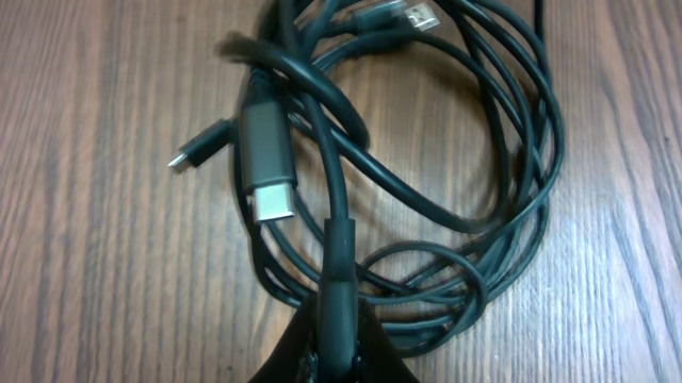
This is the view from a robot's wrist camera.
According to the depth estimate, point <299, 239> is 166 mm from the camera.
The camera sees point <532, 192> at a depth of 161 mm.
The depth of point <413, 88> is 180 mm.
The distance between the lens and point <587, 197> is 166 mm.
